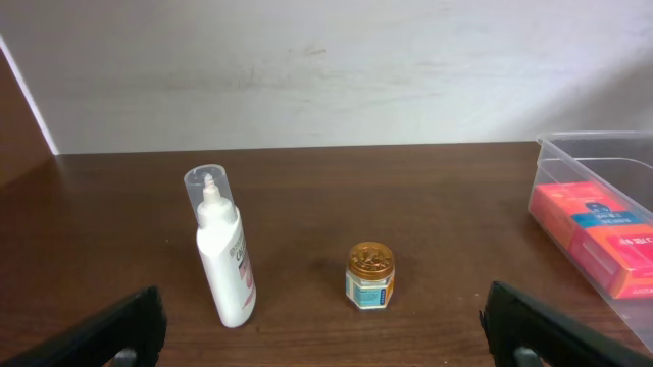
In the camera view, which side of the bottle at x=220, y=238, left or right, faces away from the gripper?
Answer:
left
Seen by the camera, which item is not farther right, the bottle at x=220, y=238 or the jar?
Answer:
the bottle
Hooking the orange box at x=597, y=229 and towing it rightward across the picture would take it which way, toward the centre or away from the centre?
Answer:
away from the centre
